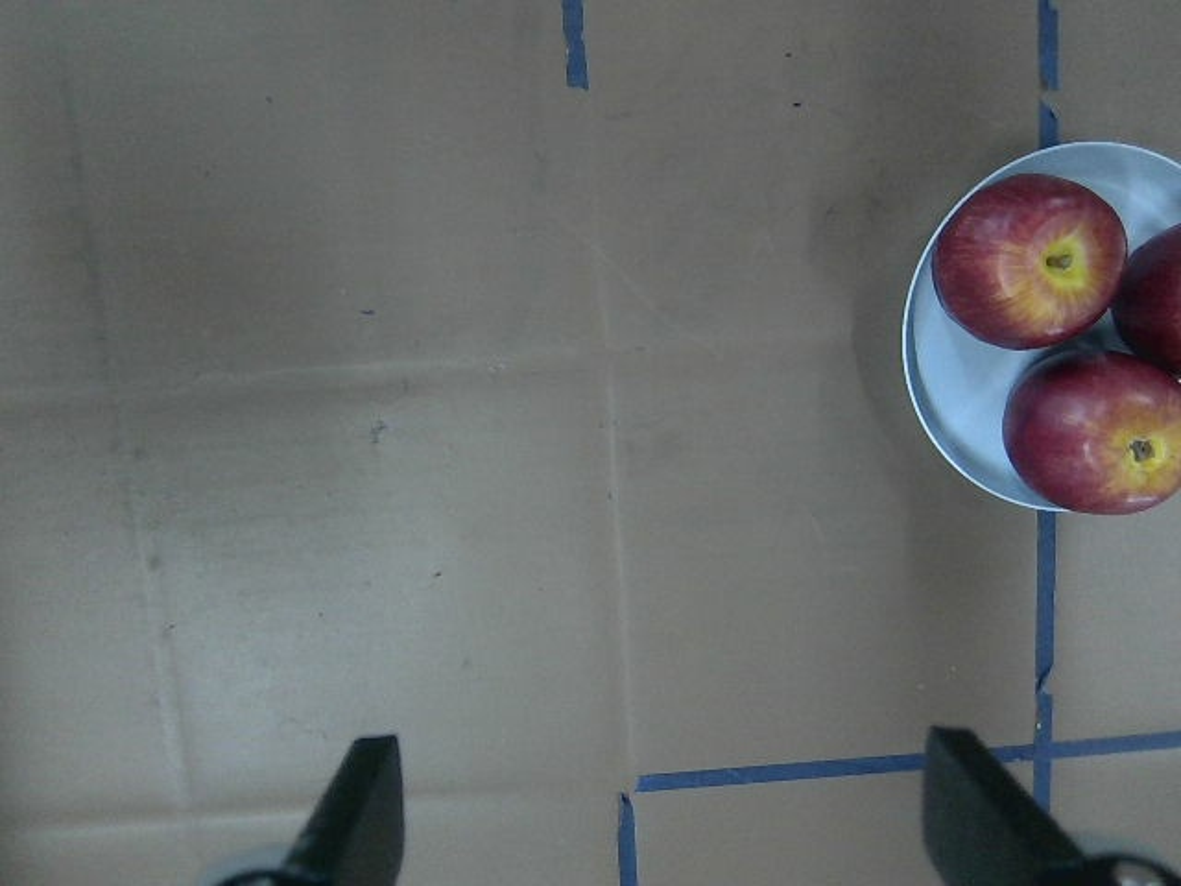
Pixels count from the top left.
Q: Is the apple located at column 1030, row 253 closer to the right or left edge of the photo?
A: Right.
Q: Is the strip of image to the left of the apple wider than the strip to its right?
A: Yes.
